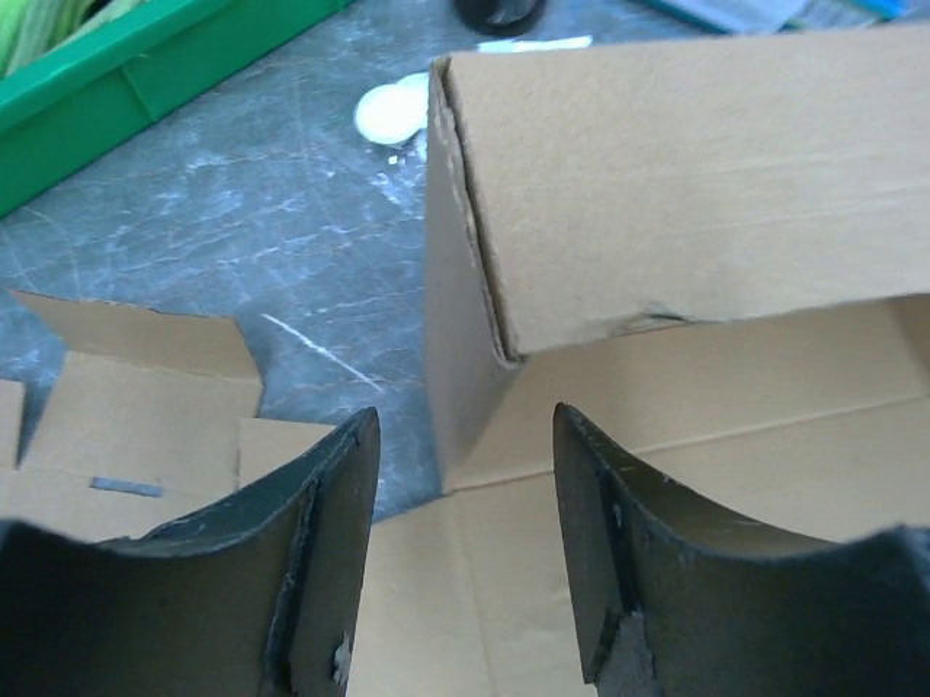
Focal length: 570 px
Straight-line range from the fingertips to the green plastic tray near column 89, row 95: 24.5 cm.
